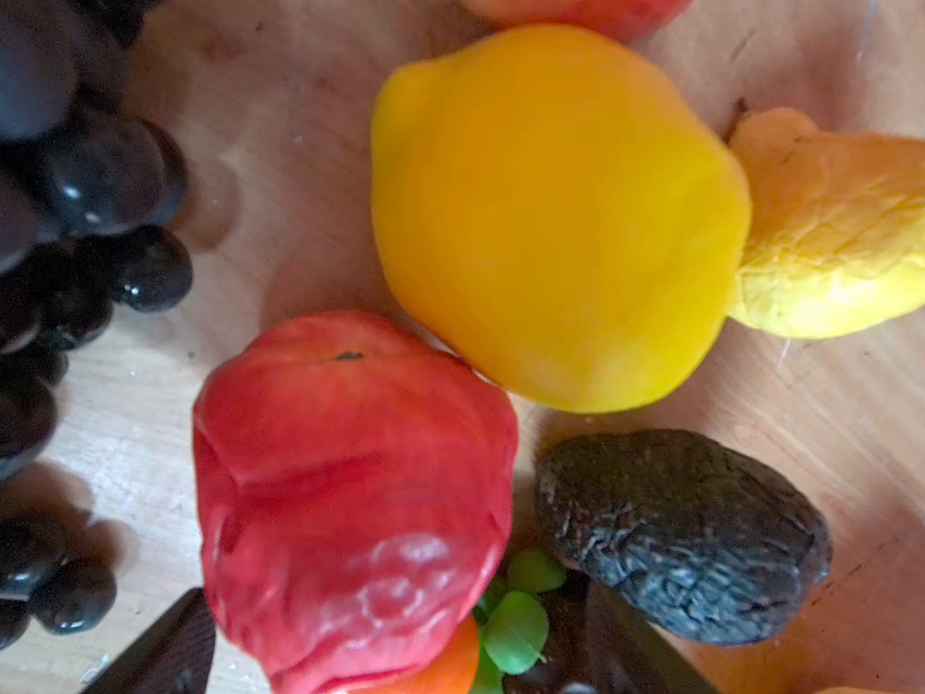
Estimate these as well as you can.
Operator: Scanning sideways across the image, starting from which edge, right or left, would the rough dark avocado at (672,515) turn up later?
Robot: left
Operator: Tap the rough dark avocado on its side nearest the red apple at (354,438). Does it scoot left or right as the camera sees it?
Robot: right
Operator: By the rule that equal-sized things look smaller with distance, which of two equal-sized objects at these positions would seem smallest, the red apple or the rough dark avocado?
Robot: the rough dark avocado
